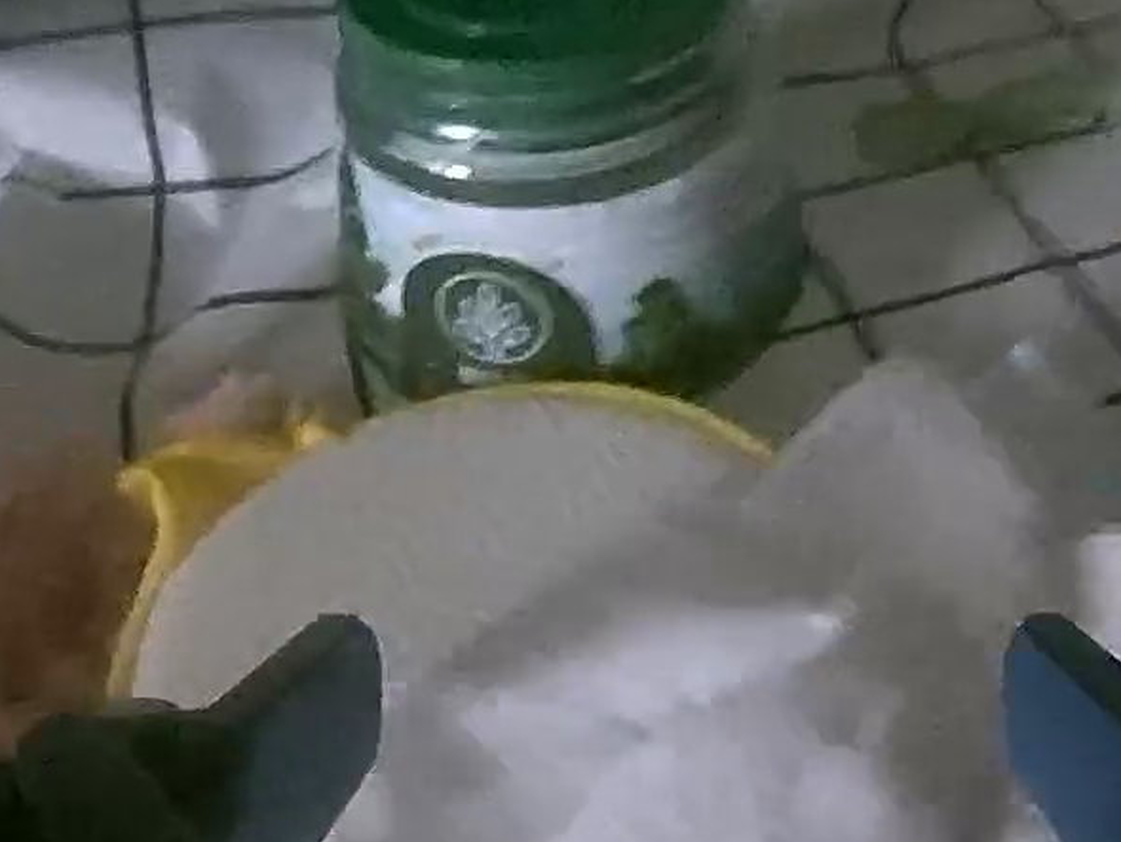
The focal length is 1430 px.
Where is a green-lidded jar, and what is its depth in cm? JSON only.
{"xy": [544, 145], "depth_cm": 20.9}
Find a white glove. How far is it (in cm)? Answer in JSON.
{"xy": [683, 753], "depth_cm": 16.2}
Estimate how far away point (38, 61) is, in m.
0.282
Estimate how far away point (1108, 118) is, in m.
0.323
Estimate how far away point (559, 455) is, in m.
0.199
